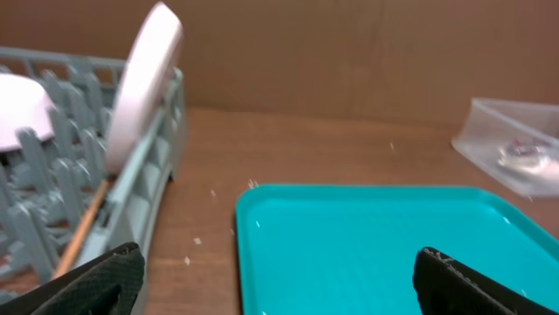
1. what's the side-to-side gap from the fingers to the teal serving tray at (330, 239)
5.8 cm right
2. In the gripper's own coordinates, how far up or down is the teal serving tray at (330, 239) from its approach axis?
15.6 cm down
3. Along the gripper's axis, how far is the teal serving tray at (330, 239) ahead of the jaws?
around 18.3 cm
